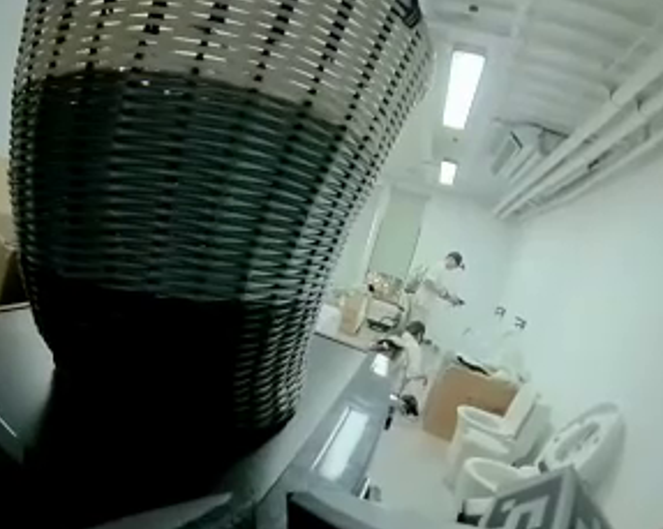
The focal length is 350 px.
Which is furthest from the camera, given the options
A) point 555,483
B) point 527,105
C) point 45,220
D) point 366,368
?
point 527,105

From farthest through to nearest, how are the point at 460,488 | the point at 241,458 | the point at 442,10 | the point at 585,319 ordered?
the point at 585,319 → the point at 442,10 → the point at 460,488 → the point at 241,458

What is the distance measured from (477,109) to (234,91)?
325.1 centimetres

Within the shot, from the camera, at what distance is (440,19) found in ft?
6.389

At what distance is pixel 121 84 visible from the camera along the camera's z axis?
7.60 inches

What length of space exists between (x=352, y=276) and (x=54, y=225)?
5103mm

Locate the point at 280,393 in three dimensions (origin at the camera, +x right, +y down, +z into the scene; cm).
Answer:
(-5.0, 13.1, 33.4)

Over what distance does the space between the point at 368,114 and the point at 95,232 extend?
23.5 centimetres

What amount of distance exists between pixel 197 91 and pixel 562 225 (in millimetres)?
4209

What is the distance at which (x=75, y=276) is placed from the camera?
0.219 m

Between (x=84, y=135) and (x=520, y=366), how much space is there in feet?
12.256

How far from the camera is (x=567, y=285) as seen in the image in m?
2.918

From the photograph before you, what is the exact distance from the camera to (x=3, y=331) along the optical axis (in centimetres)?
33.0

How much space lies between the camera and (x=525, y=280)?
4.043 metres

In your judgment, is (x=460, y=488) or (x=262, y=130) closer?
(x=262, y=130)

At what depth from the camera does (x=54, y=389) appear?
27.0cm

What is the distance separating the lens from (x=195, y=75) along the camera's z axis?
0.672 feet

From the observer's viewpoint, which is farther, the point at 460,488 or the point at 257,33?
the point at 460,488

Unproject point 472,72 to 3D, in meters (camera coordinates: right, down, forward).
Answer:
(0.876, -1.175, 2.028)

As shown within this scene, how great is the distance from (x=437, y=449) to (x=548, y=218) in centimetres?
308.9

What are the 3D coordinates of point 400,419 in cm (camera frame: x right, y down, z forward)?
(63.8, 133.1, 286.8)

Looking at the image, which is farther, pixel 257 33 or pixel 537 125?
pixel 537 125

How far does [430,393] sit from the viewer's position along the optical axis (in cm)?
286.3
